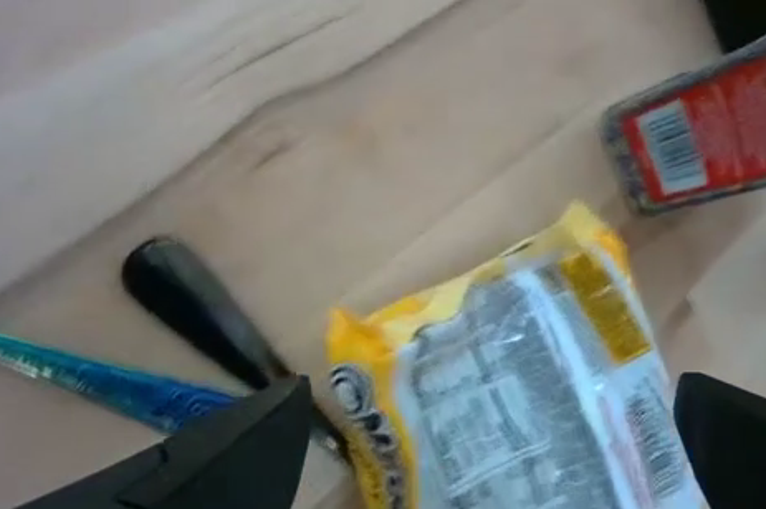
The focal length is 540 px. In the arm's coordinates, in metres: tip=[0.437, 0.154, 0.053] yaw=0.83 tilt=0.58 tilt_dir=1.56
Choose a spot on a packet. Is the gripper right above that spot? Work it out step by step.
Packet: at (502, 382)
Going straight down, the gripper lands at: (431, 380)
Offset right in the picture: about 0.020 m
Offset up in the picture: about -0.002 m
Picture right, in the arm's axes = (cos(yaw), sin(yaw)) = (cos(0.83), sin(0.83)) = (0.675, 0.738)
Picture up, in the arm's axes = (-sin(yaw), cos(yaw)) = (-0.738, 0.675)
Move = offset right * picture right + offset up * picture up = 0.020 * (0.675, 0.738) + (-0.002) * (-0.738, 0.675) = (0.015, 0.013) m
New position = tip + move = (0.437, 0.154) + (0.015, 0.013) = (0.452, 0.167) m
Length of the move = sqrt(0.015^2 + 0.013^2) = 0.01985 m
Lined up (within 0.02 m)? 0.01985 < 0.02, so yes
